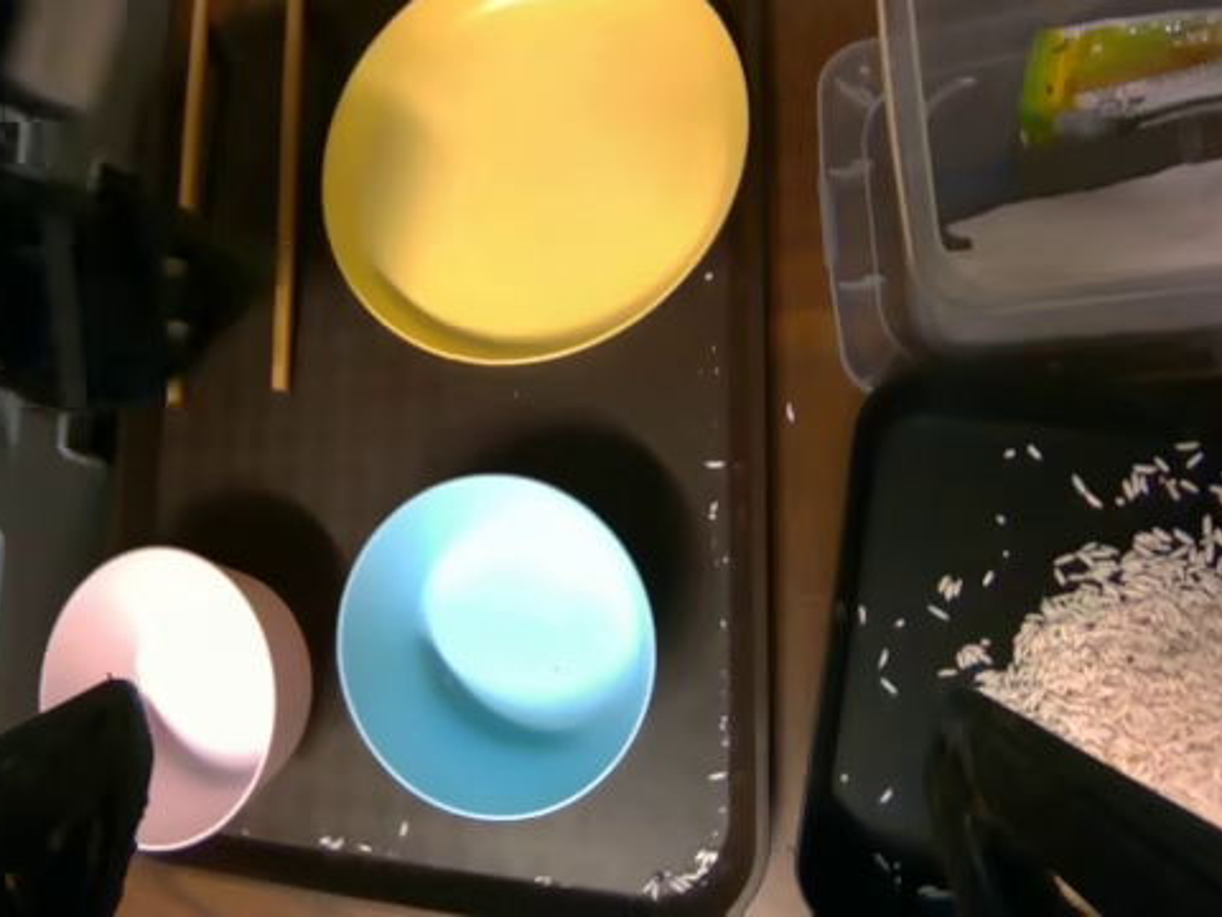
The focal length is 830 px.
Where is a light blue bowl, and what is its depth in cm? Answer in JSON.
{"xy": [495, 635], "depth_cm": 33.6}
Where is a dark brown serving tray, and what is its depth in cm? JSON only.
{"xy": [724, 510], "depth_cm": 31.6}
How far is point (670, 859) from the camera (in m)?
0.306
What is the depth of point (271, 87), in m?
0.409
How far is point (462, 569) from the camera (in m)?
0.343
